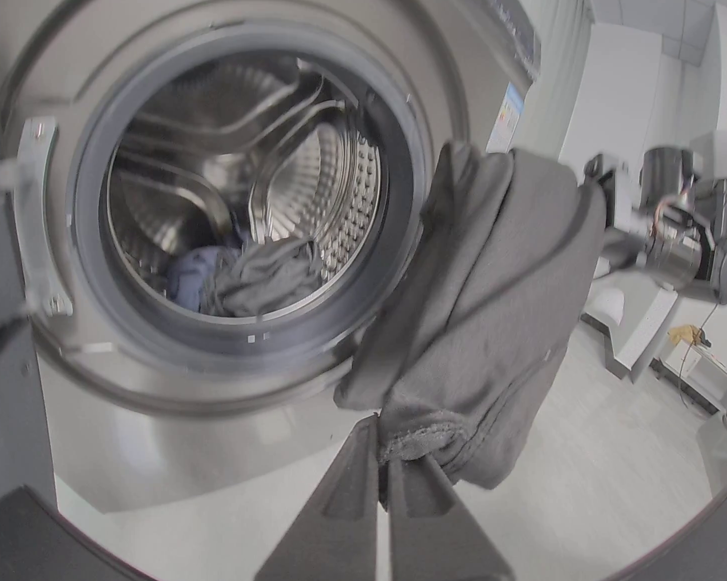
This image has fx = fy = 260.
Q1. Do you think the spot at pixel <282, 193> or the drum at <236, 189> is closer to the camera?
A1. the drum at <236, 189>

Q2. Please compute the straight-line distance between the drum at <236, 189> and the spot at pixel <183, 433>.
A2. approx. 37.5 centimeters

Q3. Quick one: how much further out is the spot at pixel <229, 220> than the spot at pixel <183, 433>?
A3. approx. 18.4 centimeters

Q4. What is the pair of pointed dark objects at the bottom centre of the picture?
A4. Gripper jaws

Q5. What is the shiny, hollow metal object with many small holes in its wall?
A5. A washing machine drum

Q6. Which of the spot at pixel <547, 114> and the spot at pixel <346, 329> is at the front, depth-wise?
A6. the spot at pixel <346, 329>

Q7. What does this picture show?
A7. A gripper holds a piece of dark grey fabric in front of an open front-loading washing machine with some clothes inside, while another robotic arm is visible on the right.

